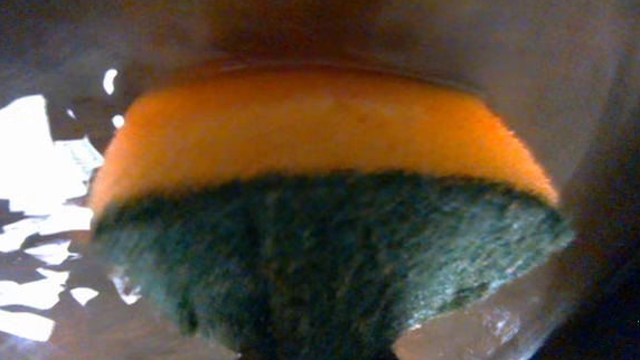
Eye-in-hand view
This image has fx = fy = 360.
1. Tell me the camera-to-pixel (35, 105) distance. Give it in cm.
6.4 cm
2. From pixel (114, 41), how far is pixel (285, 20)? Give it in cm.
2.9 cm
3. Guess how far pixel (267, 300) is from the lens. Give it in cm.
6.6 cm
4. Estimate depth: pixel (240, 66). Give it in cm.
6.7 cm
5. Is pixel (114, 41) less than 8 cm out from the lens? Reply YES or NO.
YES
